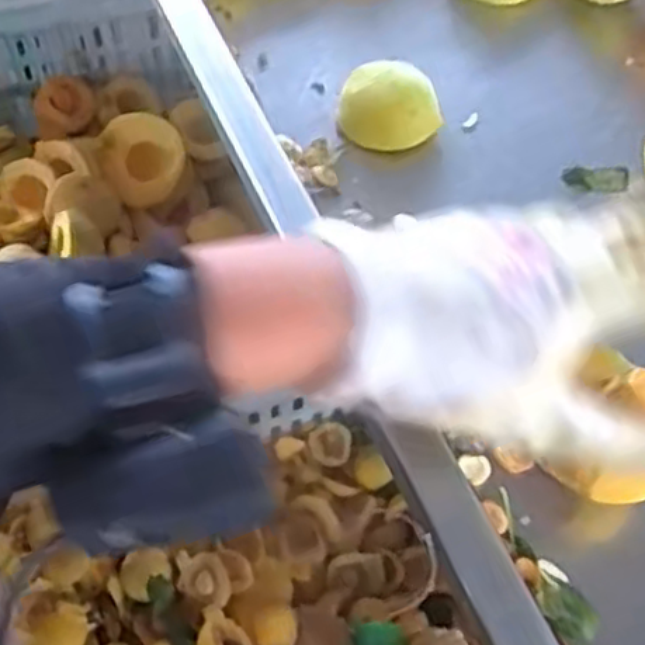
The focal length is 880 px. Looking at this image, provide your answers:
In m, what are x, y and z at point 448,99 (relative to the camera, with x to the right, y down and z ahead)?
(0.071, -0.128, 0.515)

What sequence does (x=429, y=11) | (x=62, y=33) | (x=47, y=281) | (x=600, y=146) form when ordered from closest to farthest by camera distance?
(x=47, y=281)
(x=600, y=146)
(x=429, y=11)
(x=62, y=33)

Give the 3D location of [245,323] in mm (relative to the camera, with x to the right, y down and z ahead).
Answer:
(-26, 0, 286)

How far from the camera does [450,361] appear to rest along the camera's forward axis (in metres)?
0.295

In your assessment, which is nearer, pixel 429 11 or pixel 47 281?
pixel 47 281

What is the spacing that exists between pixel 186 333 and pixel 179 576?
12.16 inches

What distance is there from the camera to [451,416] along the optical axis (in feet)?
1.009

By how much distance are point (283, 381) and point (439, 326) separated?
5.3 cm

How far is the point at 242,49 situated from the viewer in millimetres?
527

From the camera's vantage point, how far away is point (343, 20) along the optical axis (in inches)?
21.82

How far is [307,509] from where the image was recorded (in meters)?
0.613

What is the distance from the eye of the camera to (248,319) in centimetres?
28.5

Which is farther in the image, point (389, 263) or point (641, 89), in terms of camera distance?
point (641, 89)

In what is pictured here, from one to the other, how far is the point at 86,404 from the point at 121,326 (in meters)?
0.028

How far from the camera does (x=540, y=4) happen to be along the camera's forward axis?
0.562 meters

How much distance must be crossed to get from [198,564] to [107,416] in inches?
11.50

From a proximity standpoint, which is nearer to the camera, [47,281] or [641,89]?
[47,281]

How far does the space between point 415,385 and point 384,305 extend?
2.9 cm

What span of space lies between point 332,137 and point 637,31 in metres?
0.210

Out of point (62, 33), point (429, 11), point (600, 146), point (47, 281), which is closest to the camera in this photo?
point (47, 281)

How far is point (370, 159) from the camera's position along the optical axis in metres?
0.493

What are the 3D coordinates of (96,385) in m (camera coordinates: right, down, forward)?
(-0.074, 0.020, 0.281)

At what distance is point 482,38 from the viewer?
547mm
